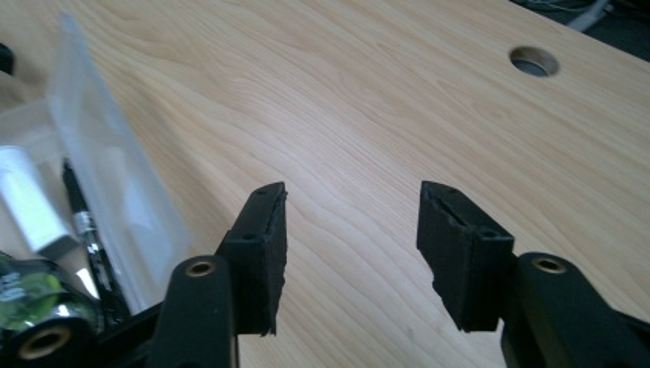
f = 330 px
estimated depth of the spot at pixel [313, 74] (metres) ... 0.312
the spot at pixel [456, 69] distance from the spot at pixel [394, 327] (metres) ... 0.249
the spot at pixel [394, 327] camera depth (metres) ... 0.194
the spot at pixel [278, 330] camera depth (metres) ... 0.191
